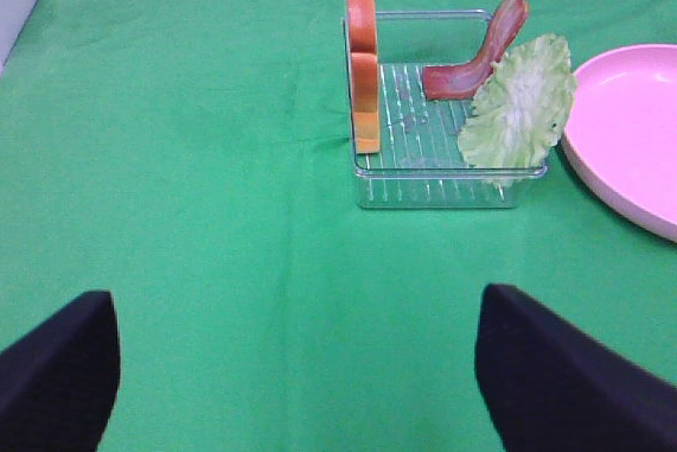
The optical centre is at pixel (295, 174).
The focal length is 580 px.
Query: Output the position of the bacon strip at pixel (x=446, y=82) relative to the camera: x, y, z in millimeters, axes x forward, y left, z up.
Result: (529, -136, 83)
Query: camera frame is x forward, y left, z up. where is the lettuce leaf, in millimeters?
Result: (445, -166, 38)
